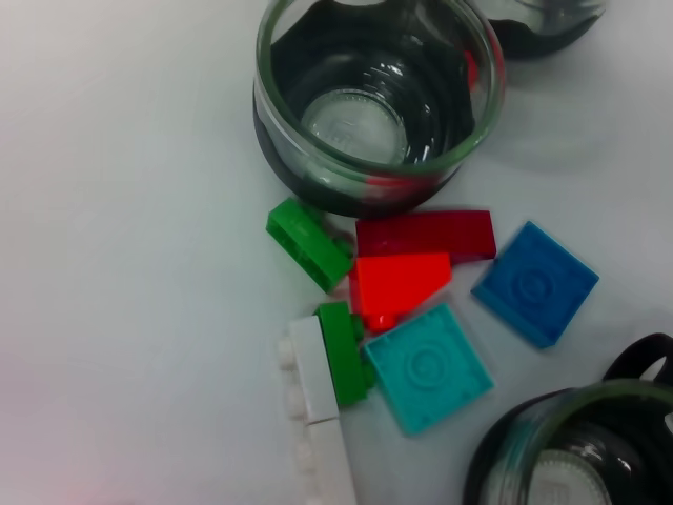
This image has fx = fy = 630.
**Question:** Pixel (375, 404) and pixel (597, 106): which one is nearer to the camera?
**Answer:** pixel (375, 404)

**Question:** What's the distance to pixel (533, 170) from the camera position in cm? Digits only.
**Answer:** 24.4

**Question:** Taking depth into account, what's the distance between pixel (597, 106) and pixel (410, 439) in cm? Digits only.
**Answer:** 15.3

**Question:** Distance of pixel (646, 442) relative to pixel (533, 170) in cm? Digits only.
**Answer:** 10.3

